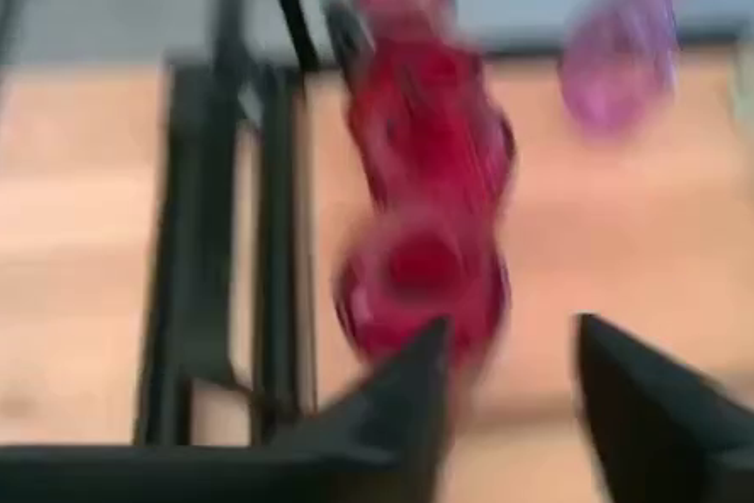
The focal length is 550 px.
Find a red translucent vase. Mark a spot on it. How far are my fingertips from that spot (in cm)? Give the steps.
Where the fingertips would meet: at (511, 335), depth: about 11.0 cm
Red translucent vase: at (423, 274), depth: about 14.5 cm
Forward = object depth - fingertip depth = 14.5 - 11.0 = 3.5 cm
Right of the fingertips: about -2.0 cm
Down from the fingertips: about -1.0 cm
Straight-line distance = sqrt(forward^2 + right^2 + down^2) = sqrt(3.5^2 + (-2.0)^2 + (-1.0)^2) = 4.2 cm
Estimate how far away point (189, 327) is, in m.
0.128
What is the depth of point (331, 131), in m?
0.319
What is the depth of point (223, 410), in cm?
28.6
